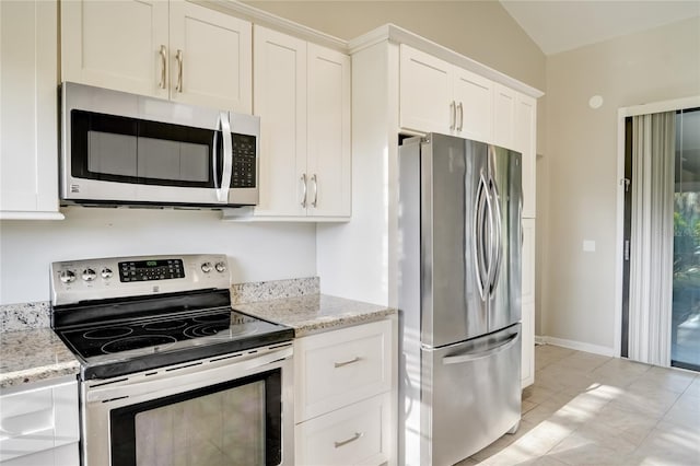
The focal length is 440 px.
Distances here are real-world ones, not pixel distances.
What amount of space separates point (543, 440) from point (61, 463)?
2.57 m

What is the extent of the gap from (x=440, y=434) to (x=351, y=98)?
1.84 m

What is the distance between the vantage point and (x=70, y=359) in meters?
1.35

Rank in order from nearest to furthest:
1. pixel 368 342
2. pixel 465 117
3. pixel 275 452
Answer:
pixel 275 452, pixel 368 342, pixel 465 117

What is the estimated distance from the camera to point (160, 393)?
57.1 inches

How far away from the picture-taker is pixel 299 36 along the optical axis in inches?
87.7

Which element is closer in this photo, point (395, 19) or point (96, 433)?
point (96, 433)

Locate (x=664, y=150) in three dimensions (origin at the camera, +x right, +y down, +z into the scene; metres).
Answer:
(2.87, -0.75, 3.97)

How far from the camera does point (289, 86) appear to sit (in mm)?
2174

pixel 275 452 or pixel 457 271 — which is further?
pixel 457 271

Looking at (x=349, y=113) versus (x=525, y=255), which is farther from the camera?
(x=525, y=255)

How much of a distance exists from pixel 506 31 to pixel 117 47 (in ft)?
12.3

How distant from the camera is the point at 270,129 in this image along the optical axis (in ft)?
6.94

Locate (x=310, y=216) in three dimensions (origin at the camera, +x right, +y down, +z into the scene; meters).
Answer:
(-0.21, -0.09, 2.27)

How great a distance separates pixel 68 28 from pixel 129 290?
1.05m

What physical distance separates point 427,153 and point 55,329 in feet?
5.83

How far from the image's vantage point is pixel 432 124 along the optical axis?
2459 millimetres

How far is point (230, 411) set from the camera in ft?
5.38

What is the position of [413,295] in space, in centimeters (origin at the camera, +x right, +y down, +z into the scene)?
(32, 32, 220)

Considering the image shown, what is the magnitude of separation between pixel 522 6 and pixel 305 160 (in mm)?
3188

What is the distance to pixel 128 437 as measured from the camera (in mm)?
1394

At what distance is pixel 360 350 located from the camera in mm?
2092

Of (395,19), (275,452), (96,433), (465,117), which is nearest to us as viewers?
(96,433)
